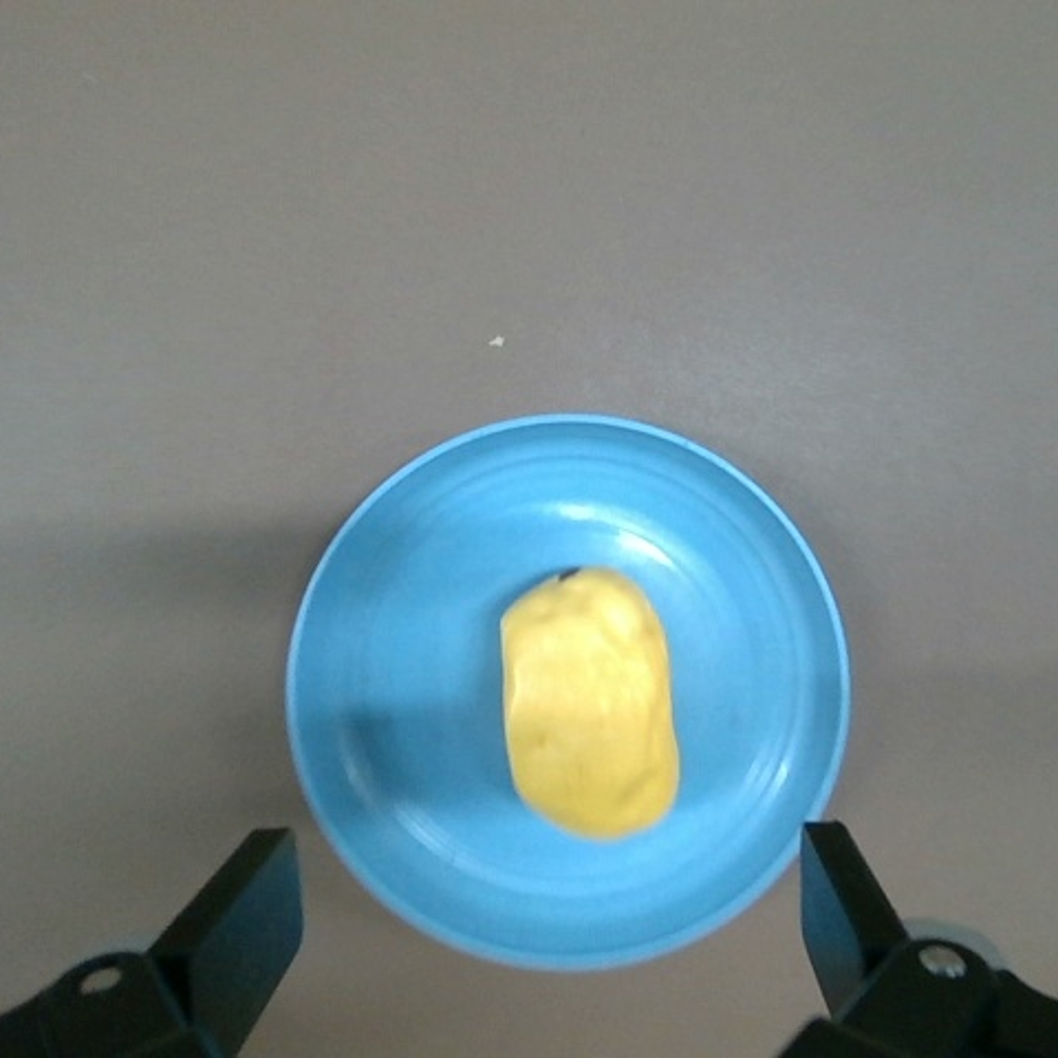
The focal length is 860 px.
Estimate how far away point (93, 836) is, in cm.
31.8
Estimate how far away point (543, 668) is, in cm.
27.2
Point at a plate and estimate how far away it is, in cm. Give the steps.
Position in the image: (521, 501)
Endpoints: (287, 692), (847, 692)
Size in pixels = 847 − 287 = 560 px
Real size ≈ 19.6 cm
Distance = focal length × real size / size in pixels = 860 × 19.6 / 560 = 30.1 cm
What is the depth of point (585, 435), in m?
0.300
